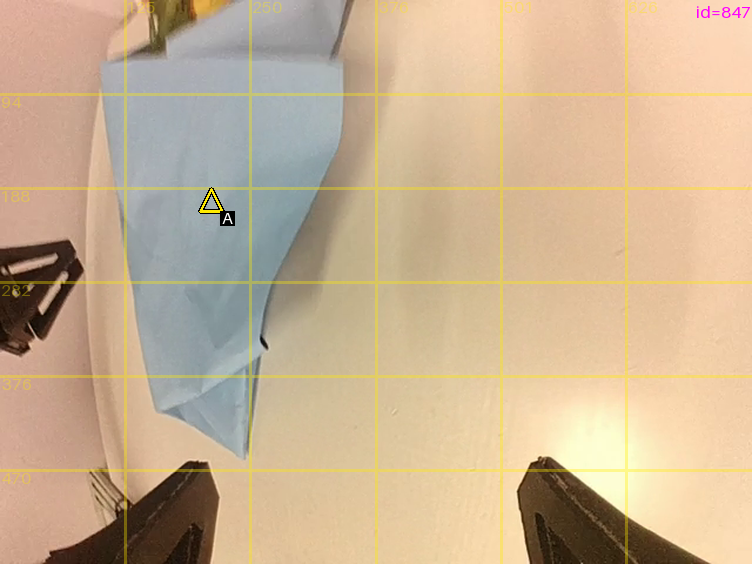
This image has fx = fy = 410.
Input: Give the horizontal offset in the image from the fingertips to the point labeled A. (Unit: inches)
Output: left: 3.7
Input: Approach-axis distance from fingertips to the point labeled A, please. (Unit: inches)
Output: 6.5
